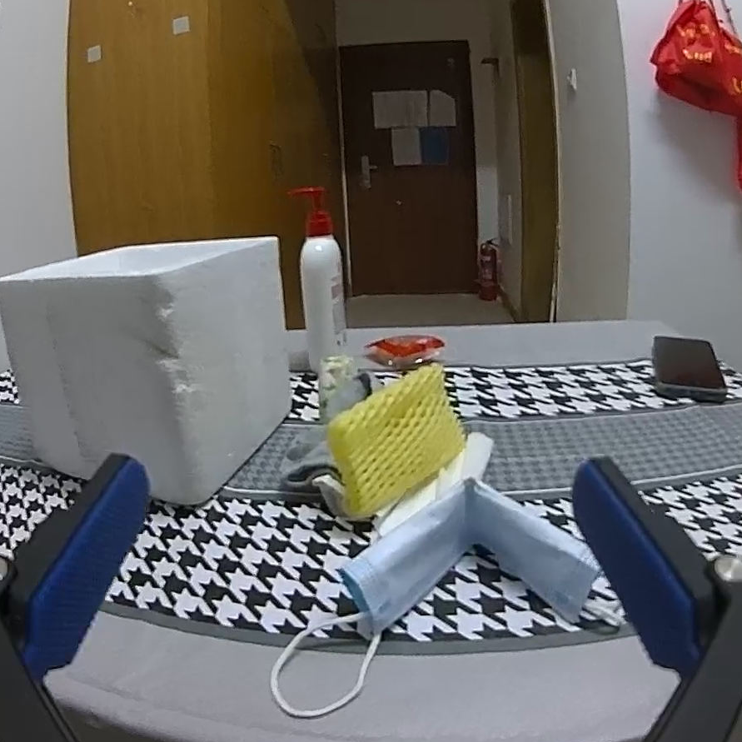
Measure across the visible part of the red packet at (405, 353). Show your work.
Actual span ≈ 8.6 cm
Edge pixels: (367, 353), (440, 353)
Span in the image = 440 - 367 = 73 px
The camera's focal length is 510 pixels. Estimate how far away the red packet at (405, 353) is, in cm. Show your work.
Depth = focal length × actual span / span in the image = 510 × 8.6 / 73 = 60.1 cm
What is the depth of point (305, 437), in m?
0.36
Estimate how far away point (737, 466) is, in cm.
29.8
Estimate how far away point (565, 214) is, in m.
2.03
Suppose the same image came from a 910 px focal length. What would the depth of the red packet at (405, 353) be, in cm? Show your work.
Depth = focal length × actual span / span in the image = 910 × 8.6 / 73 = 107.2 cm
